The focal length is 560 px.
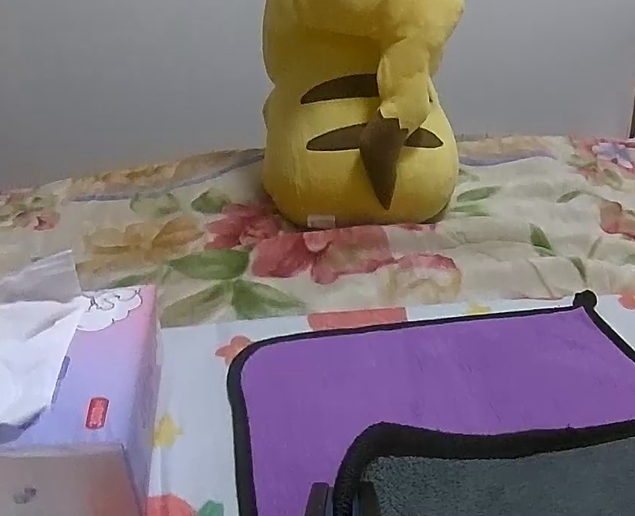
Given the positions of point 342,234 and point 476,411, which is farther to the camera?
point 342,234

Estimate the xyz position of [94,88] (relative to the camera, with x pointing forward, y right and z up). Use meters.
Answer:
(1.462, -0.635, 0.512)

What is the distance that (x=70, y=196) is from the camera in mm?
771

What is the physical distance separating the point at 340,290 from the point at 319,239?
0.307 ft

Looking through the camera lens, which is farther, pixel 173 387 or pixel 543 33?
pixel 543 33

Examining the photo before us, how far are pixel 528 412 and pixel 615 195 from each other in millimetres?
625

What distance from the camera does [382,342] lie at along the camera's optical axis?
38.4cm

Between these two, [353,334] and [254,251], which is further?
[254,251]

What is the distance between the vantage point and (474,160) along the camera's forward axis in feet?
2.884

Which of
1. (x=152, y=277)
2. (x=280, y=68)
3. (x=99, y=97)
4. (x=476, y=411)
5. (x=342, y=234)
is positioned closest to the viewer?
(x=476, y=411)

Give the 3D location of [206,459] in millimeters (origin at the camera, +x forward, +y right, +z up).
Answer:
(287, -63, -109)

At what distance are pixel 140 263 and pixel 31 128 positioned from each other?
1.176 meters

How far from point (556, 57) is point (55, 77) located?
1544 mm

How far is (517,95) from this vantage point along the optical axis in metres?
1.696

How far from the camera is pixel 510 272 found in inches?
21.03

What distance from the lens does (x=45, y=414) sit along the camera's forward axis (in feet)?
0.764

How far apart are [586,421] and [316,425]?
0.169 metres

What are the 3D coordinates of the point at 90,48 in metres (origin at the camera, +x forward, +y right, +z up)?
(1.411, -0.640, 0.623)

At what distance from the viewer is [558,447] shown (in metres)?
0.200

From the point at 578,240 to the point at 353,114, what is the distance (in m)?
0.302

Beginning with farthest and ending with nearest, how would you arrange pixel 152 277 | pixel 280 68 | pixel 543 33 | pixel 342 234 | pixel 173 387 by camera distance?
pixel 543 33 > pixel 280 68 > pixel 342 234 > pixel 152 277 > pixel 173 387

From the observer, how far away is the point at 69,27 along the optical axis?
4.497 ft

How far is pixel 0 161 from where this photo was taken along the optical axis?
4.864 feet
